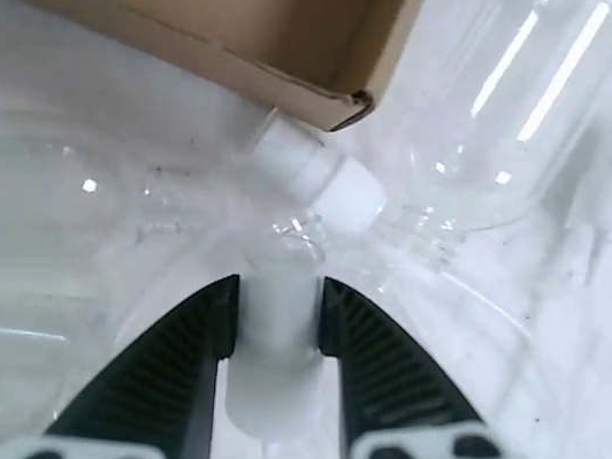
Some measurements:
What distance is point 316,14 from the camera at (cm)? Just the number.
15.9

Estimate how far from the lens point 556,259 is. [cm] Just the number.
17.8

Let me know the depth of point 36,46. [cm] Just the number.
15.0

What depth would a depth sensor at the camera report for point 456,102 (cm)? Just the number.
16.7

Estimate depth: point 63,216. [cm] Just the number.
15.6

